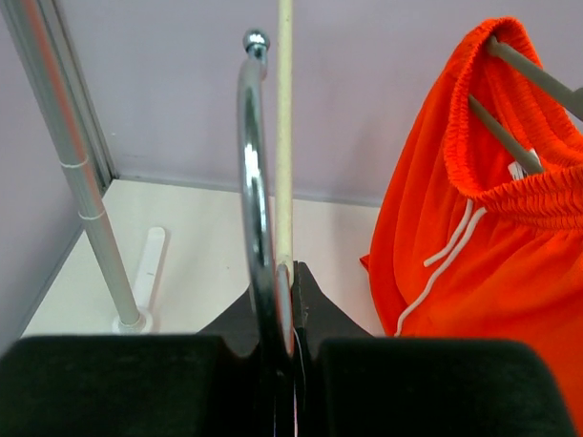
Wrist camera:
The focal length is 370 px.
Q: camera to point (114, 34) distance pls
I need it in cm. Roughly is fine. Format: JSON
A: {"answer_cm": 57}
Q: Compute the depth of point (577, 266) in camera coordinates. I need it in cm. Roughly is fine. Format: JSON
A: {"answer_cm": 26}
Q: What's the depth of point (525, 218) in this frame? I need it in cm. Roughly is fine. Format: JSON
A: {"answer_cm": 30}
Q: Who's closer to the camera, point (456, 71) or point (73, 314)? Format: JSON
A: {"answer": "point (456, 71)"}
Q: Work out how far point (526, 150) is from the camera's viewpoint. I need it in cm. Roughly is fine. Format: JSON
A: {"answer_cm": 33}
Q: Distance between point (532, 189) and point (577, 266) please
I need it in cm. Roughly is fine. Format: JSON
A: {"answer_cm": 6}
